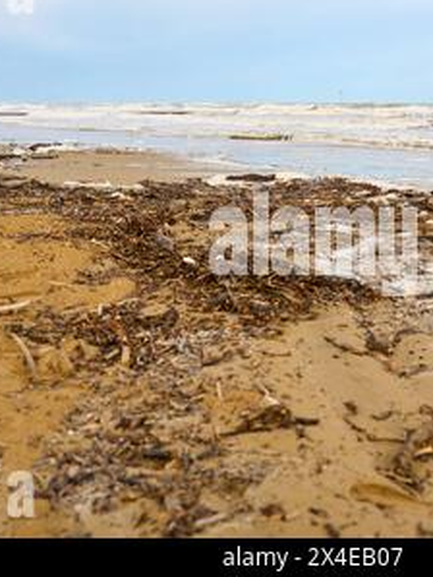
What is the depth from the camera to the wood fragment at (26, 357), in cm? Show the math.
Edges: (13, 332), (36, 378)
True span across the line of sight ≈ 31.4 cm
Span in the image = sqrt((36 - 13)^2 + (378 - 332)^2) = 51 px
Focal length ≈ 730 px
Depth = focal length * true span / span in the image = 730 * 31.4 / 51 = 449.5 cm
